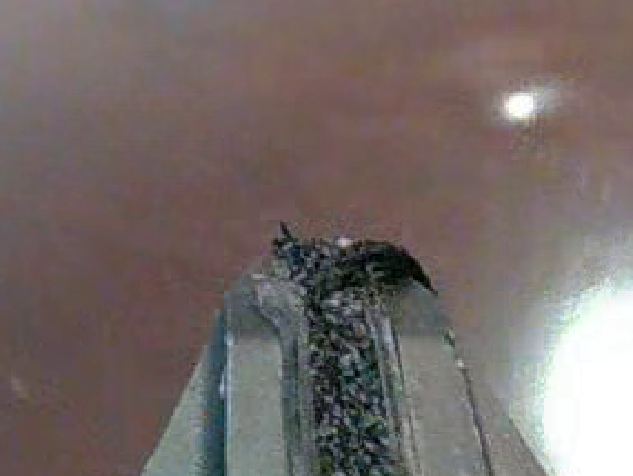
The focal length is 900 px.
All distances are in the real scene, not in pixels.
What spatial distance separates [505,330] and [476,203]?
0.036 metres

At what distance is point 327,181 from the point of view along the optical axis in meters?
0.225

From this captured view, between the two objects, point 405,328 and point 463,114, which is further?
point 463,114

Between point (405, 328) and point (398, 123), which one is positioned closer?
point (405, 328)

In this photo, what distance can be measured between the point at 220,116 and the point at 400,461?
0.191 metres

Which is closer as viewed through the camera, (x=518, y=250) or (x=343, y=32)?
(x=518, y=250)

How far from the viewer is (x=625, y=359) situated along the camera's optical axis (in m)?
0.170

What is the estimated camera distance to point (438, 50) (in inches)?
9.80

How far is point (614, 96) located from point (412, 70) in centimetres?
5.4

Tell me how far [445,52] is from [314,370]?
179 mm

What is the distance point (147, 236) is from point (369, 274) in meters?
0.143

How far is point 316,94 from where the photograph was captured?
25.1 cm

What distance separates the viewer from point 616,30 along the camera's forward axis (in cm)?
23.4

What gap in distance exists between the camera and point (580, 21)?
0.790ft

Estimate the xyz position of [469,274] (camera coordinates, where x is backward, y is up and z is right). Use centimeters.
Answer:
(-19.3, -0.7, 3.2)

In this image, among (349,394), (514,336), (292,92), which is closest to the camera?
(349,394)

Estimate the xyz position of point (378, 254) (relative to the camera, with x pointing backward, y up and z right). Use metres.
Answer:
(-0.097, -0.002, 0.006)

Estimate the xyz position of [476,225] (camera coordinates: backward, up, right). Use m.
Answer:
(-0.202, 0.003, 0.035)

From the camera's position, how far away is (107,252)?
0.229 m

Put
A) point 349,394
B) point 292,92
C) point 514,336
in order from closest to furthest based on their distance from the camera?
1. point 349,394
2. point 514,336
3. point 292,92

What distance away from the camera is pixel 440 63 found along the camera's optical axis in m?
0.245

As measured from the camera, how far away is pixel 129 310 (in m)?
0.211

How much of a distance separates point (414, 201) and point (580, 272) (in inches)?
1.67
